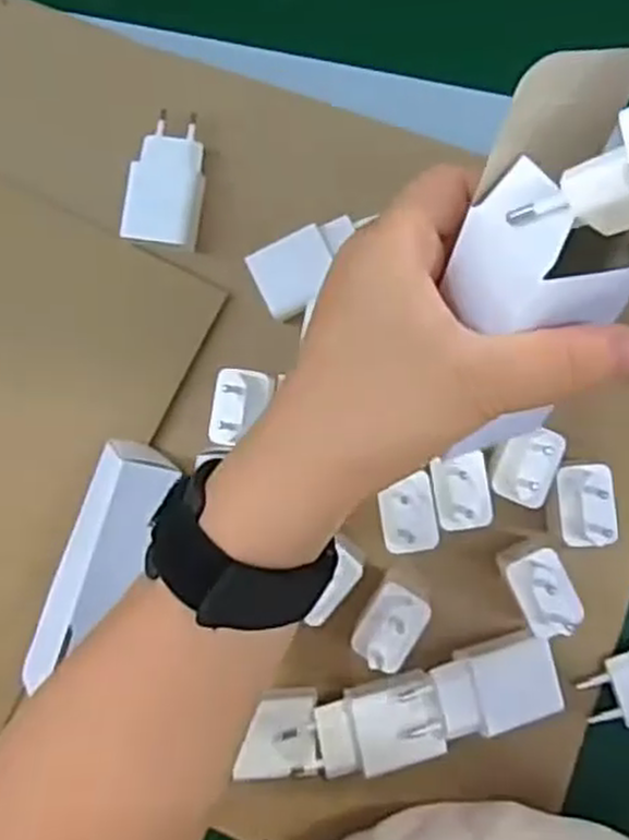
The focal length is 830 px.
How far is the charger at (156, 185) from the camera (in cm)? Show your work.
Opposite edges: (191, 120), (170, 248)
Physical size ≈ 7.4 cm
Apparent size = √((191 − 170)² + (248 − 120)²) = 130 px
Depth = focal length × physical size / apparent size = 830 × 7.4 / 130 = 47.2 cm
